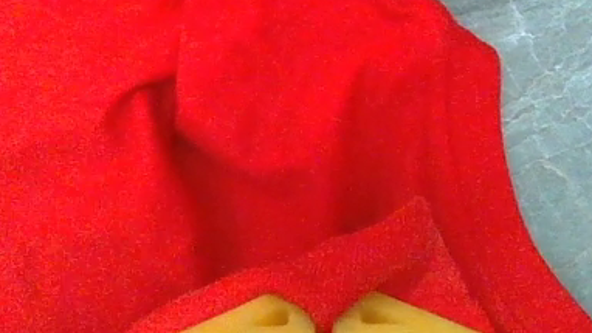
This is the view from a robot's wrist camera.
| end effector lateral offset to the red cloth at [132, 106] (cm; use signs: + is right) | -7.2 |
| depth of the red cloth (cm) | 22.2 |
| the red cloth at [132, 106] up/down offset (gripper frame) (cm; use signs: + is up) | -3.1 |
